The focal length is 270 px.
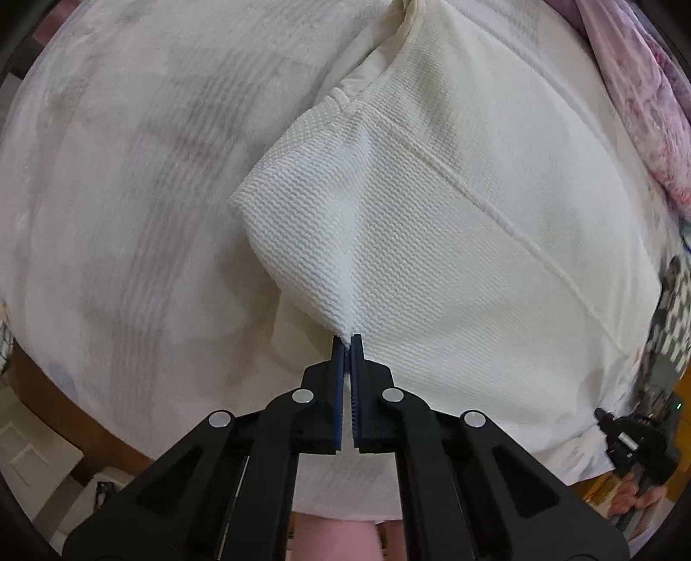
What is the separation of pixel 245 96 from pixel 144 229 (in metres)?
0.124

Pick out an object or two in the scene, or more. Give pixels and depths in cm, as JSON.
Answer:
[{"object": "pale patterned bed cover", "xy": [129, 193], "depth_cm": 15.1}, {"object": "white waffle-textured garment", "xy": [431, 215], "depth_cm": 16.6}]

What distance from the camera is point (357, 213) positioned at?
0.513ft

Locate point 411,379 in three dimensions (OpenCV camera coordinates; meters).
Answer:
(0.045, 0.067, 0.172)

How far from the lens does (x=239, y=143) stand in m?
0.154

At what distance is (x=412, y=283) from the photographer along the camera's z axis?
0.166 m

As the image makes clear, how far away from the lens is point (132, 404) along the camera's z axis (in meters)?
0.172

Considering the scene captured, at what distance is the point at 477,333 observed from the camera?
0.189 metres

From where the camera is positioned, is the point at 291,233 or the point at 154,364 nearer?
the point at 291,233

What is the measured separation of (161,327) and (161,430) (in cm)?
11.0

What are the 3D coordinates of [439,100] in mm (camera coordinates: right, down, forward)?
(68, -131, 152)

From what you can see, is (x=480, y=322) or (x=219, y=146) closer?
(x=219, y=146)

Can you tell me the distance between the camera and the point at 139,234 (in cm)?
15.8

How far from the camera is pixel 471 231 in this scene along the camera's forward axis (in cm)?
17.4

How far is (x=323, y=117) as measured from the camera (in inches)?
5.55

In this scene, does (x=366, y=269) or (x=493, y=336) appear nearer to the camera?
(x=366, y=269)

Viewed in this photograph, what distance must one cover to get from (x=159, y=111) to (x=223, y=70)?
0.062 meters

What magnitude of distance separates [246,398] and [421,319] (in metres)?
0.143
